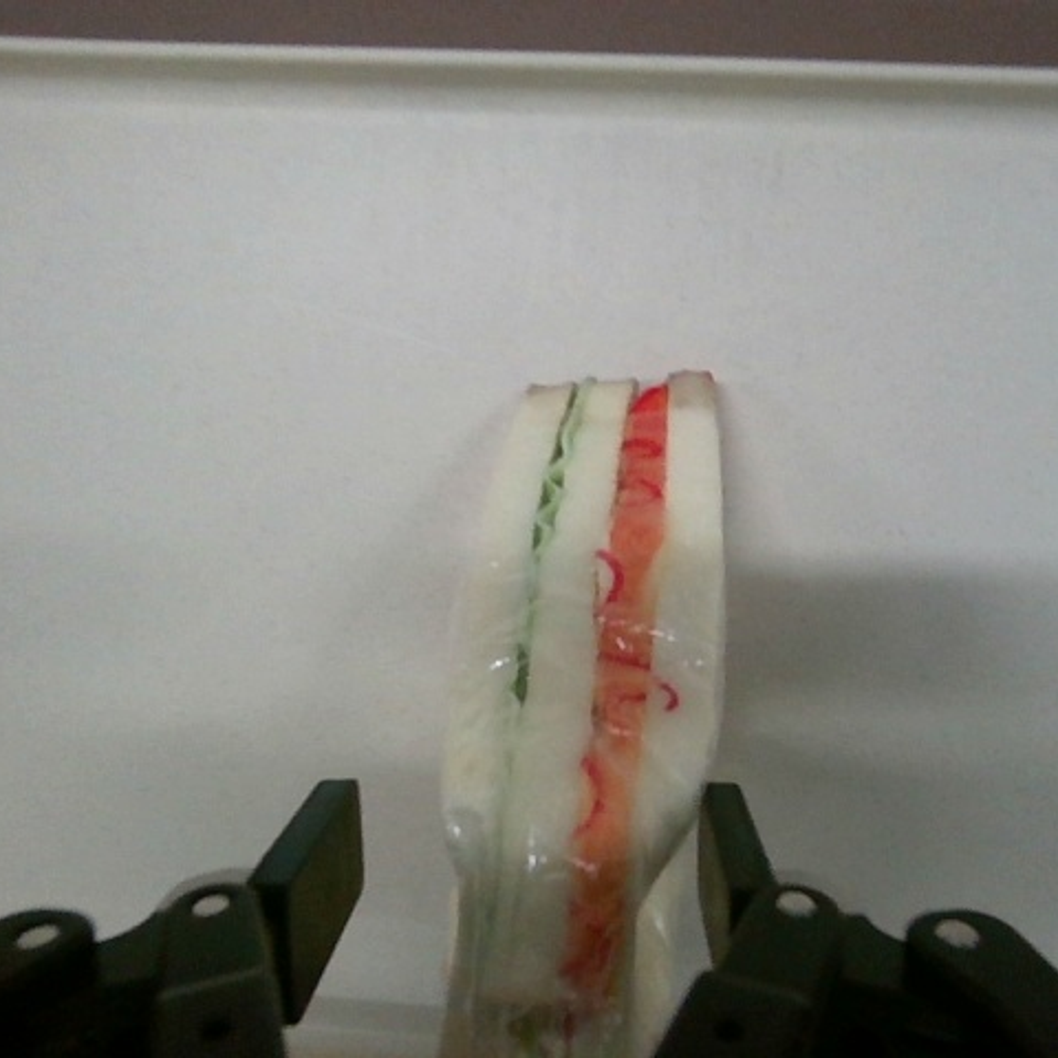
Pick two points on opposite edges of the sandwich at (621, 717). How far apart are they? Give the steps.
True size ≈ 4.7 cm
Edge pixels: (450, 707), (719, 724)
Size in pixels = √((719 - 450)² + (724 - 707)²) = 270 px
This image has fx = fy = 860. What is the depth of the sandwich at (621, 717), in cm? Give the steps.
Distance from the camera = focal length × true size / size in pixels = 860 × 4.7 / 270 = 15.0 cm
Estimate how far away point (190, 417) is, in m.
0.219
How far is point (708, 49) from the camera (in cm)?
20.2
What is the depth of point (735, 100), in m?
0.203
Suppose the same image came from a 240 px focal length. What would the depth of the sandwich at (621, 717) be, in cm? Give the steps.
Distance from the camera = focal length × true size / size in pixels = 240 × 4.7 / 270 = 4.2 cm
